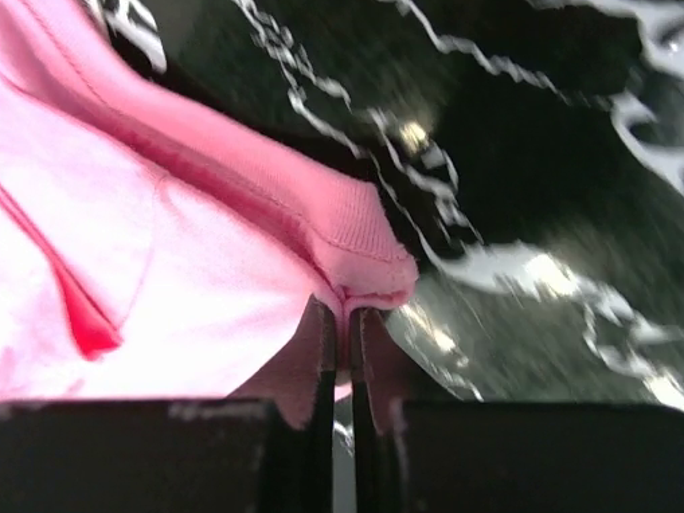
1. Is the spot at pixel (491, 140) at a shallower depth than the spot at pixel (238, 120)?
Yes.
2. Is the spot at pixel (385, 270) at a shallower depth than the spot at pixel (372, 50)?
No.
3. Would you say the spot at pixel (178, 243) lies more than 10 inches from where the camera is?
No.
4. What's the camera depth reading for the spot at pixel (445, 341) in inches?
6.2 inches.
